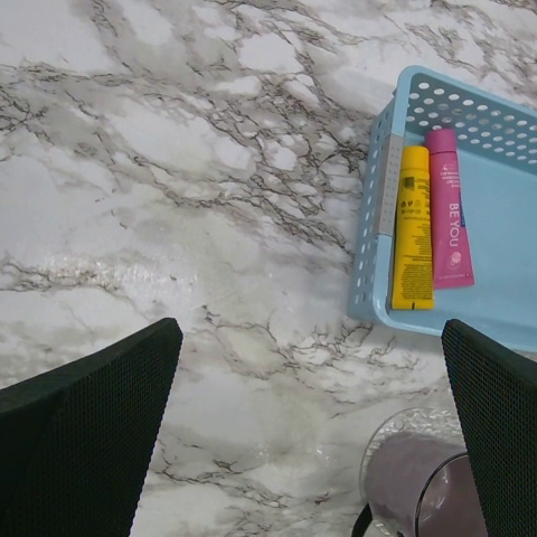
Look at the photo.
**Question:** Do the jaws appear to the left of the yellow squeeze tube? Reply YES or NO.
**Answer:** YES

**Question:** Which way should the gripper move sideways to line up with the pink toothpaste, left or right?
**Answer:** right

